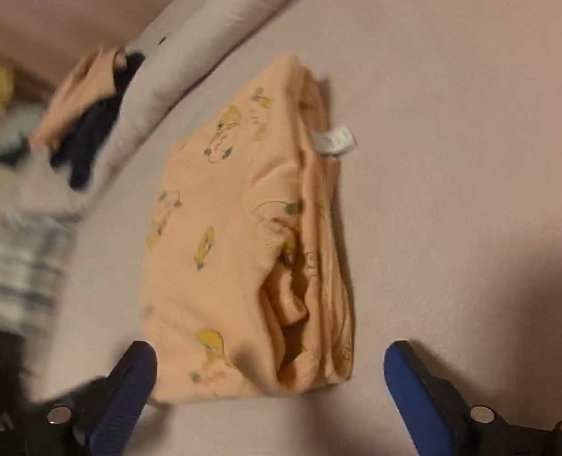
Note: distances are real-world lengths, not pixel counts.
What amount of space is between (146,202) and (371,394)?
38.2 centimetres

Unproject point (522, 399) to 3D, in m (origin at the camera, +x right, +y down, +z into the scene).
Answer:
(0.072, 0.049, 0.073)

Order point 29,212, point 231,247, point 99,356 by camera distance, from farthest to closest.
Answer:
point 29,212 → point 99,356 → point 231,247

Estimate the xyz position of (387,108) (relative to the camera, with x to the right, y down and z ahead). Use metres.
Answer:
(0.057, -0.065, 0.171)

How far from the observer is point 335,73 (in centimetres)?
22.2

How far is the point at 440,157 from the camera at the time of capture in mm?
134

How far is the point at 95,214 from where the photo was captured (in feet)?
2.276

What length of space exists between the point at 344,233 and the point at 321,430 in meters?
0.087

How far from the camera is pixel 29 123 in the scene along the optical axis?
3.555 ft

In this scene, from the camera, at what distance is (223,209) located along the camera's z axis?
7.66 inches

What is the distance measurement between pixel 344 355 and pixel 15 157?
139.6cm

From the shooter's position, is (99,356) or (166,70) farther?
(166,70)

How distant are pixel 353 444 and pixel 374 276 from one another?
6.7 centimetres

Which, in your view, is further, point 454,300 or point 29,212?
point 29,212

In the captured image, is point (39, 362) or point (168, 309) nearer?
point (168, 309)

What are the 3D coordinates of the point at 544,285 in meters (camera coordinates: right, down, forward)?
(0.083, 0.016, 0.084)

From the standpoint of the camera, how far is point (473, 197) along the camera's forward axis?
115 mm

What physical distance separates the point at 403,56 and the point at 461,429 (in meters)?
0.192

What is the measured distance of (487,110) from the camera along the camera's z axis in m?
0.123

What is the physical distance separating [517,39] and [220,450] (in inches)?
10.10

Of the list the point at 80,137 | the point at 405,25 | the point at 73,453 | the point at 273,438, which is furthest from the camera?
the point at 80,137

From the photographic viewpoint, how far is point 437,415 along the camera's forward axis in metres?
0.068

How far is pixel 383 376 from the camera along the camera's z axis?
11.2 cm
